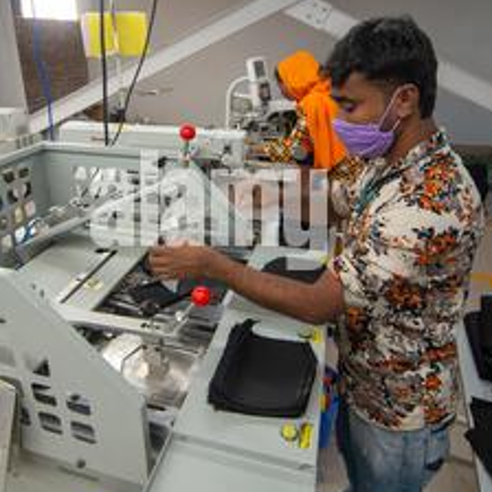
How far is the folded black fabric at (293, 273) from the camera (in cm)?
109.7
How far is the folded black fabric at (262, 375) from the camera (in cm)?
80.7
